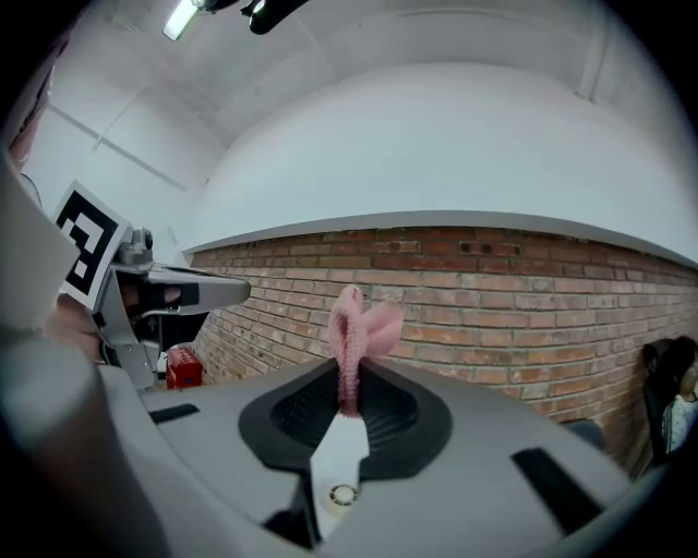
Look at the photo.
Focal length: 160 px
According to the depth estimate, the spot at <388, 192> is 48.5 cm from the camera.
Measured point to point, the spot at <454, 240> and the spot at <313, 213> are 51.3 cm apart.
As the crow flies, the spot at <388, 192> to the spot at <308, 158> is 52.0 cm.
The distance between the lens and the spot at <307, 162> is 70.4 cm.
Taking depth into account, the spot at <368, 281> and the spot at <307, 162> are 65.2 cm apart.
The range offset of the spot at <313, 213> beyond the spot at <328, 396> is 49.7 cm.
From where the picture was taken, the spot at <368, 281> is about 58.9 cm away.
